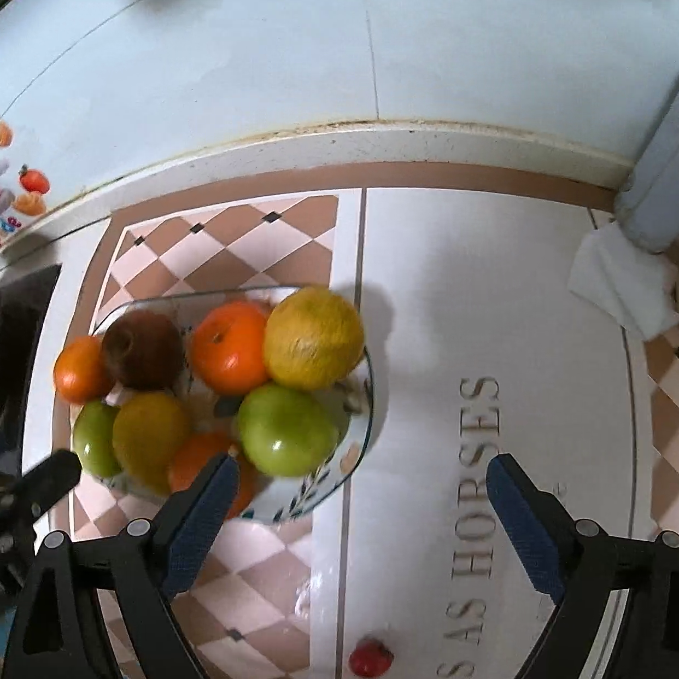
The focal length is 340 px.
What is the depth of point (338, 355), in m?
0.171
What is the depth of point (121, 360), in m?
0.189
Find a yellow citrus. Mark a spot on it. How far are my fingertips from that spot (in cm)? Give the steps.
Where the fingertips would meet: at (364, 457), depth ≈ 12.9 cm
Yellow citrus: at (312, 337), depth ≈ 16.5 cm
Forward = object depth − fingertip depth = 16.5 − 12.9 = 3.6 cm
Right of the fingertips ≈ -2.5 cm
Down from the fingertips ≈ -5.0 cm
Straight-line distance = √(forward² + right² + down²) = √(3.6² + (-2.5)² + (-5.0)²) = 6.6 cm
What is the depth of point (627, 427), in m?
0.200
